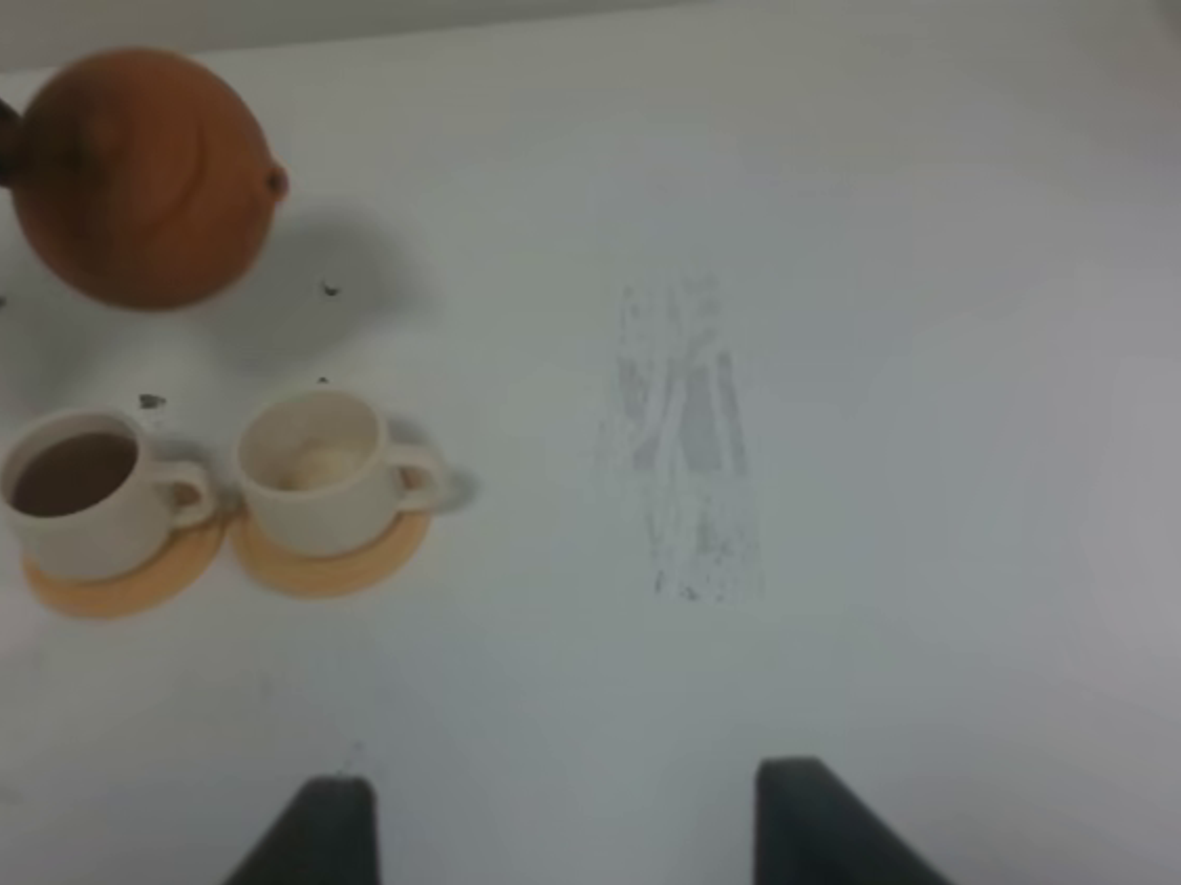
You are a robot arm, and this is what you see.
* **the teacups at x=80, y=493_width:** 3.8 centimetres
